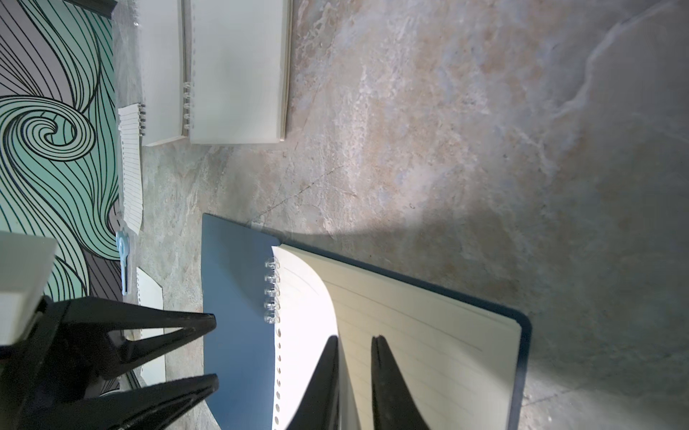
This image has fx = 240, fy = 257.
What distance is the mid-table blue notebook at (285, 296) from the robot's fingertips? Approx. 0.095 metres
By how much, and which way, is the cream lined page at (453, 342) off to the side of the gripper? Right: 0.045 metres
How far must the end effector move forward until its tips are level with the cream lined page at (453, 342)? Approx. 0.010 metres
